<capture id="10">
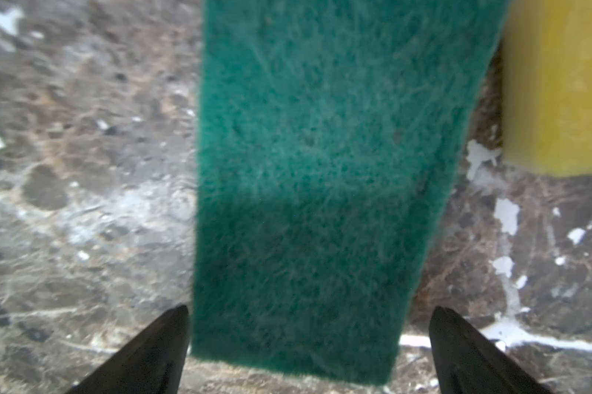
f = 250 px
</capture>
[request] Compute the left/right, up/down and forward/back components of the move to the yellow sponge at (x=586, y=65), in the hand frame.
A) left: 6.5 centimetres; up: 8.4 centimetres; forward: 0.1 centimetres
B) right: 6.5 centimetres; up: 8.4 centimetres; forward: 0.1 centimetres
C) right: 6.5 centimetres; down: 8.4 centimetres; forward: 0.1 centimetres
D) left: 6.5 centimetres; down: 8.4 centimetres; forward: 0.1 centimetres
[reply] B
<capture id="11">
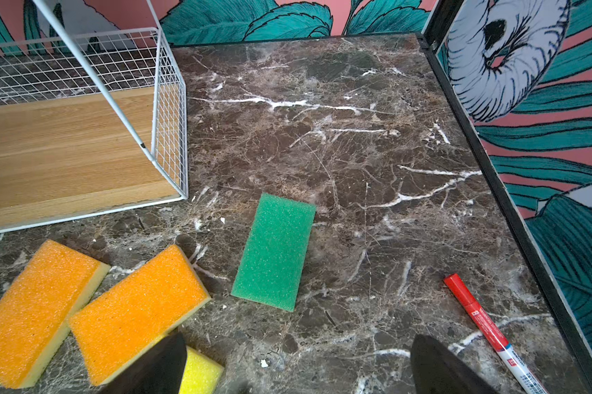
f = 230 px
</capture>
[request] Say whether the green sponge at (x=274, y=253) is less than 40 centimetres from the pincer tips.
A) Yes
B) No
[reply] A
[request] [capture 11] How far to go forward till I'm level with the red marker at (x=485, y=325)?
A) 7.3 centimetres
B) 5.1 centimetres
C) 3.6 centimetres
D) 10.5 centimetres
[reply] D
